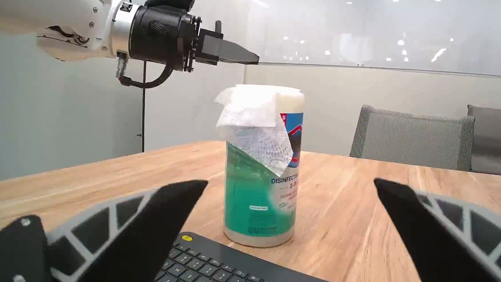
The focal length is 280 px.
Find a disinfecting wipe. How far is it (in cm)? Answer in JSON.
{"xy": [260, 120], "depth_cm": 32.7}
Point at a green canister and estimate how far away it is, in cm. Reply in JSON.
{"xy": [260, 198], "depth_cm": 35.4}
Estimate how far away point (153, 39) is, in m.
0.335
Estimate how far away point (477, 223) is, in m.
0.070
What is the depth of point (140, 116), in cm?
215.1
